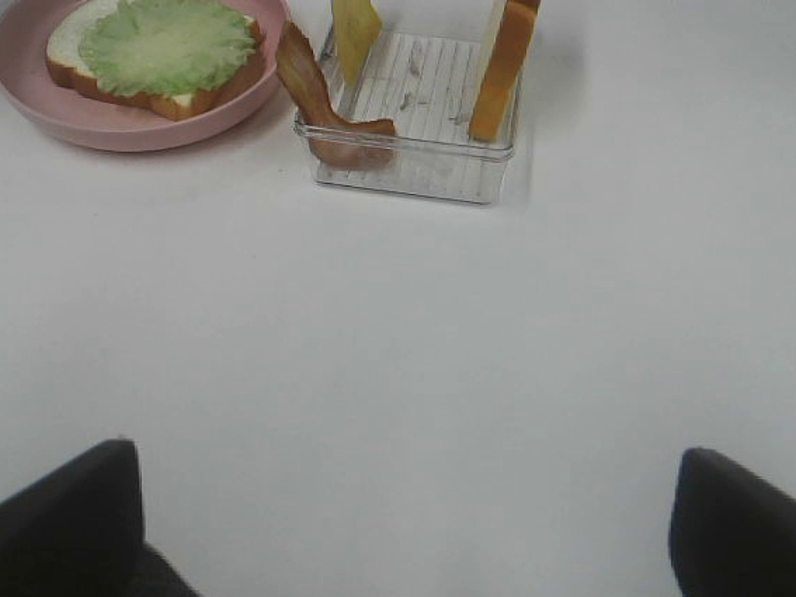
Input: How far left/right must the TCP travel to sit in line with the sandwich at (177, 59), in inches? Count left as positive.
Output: 5.9
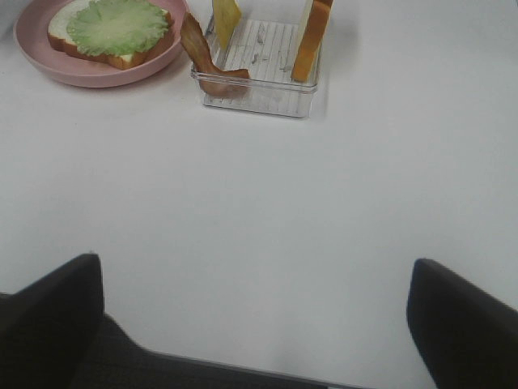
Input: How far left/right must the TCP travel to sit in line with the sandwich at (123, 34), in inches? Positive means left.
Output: 5.9
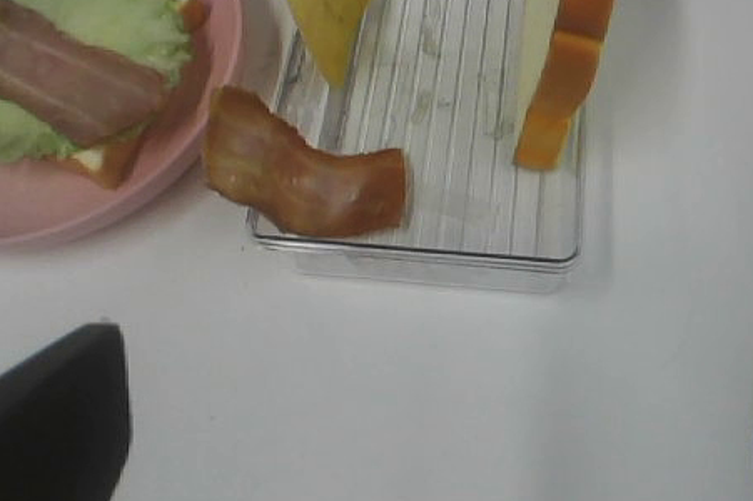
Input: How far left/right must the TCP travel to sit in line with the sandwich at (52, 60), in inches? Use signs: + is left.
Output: 7.1
